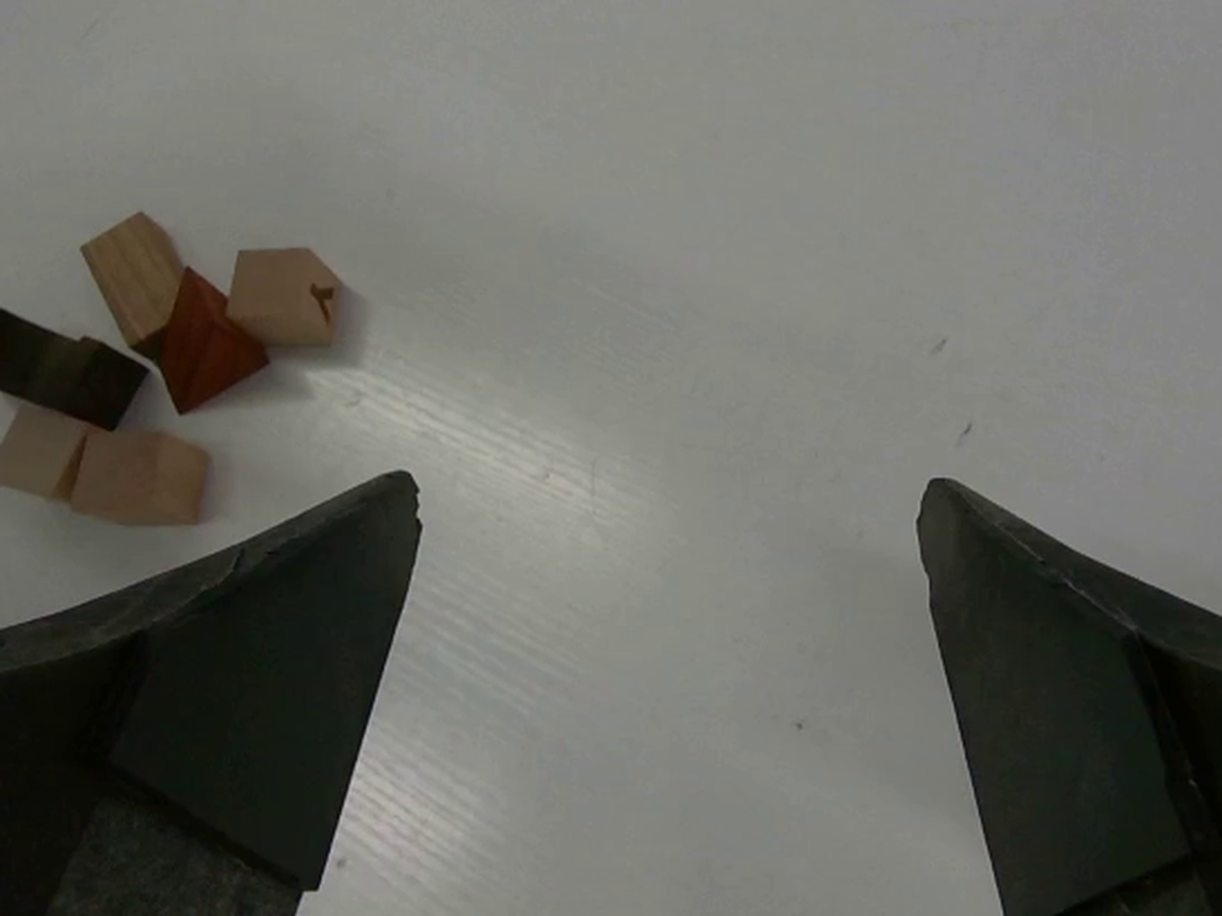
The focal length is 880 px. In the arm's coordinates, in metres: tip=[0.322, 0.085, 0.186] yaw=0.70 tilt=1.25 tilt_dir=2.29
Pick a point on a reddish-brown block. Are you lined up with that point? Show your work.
Reddish-brown block: pixel (211, 354)
Spot straight below the gripper: (723, 621)
Error right in the image ≈ -0.196 m
Error up in the image ≈ 0.098 m
Image right, in the arm's axes = (cos(yaw), sin(yaw)) = (cos(0.70), sin(0.70)) = (0.765, 0.644)
Image up, in the arm's axes = (-sin(yaw), cos(yaw)) = (-0.644, 0.765)
Move = error right × image right + error up × image up = -0.196 × (0.765, 0.644) + 0.098 × (-0.644, 0.765) = (-0.213, -0.051) m
New position = tip + move = (0.322, 0.085) + (-0.213, -0.051) = (0.109, 0.034) m
Distance to move = √((-0.213)² + (-0.051)²) = 0.219 m
Lined up (within 0.02 m)? 0.219 ≥ 0.02, so no
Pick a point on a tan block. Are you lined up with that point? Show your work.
Tan block: pixel (139, 476)
Spot straight below the gripper: (723, 621)
Error right in the image ≈ -0.209 m
Error up in the image ≈ 0.048 m
Image right, in the arm's axes = (cos(yaw), sin(yaw)) = (cos(0.70), sin(0.70)) = (0.765, 0.644)
Image up, in the arm's axes = (-sin(yaw), cos(yaw)) = (-0.644, 0.765)
Move = error right × image right + error up × image up = -0.209 × (0.765, 0.644) + 0.048 × (-0.644, 0.765) = (-0.191, -0.098) m
New position = tip + move = (0.322, 0.085) + (-0.191, -0.098) = (0.131, -0.013) m
Distance to move = √((-0.191)² + (-0.098)²) = 0.215 m
Lined up (within 0.02 m)? 0.215 ≥ 0.02, so no
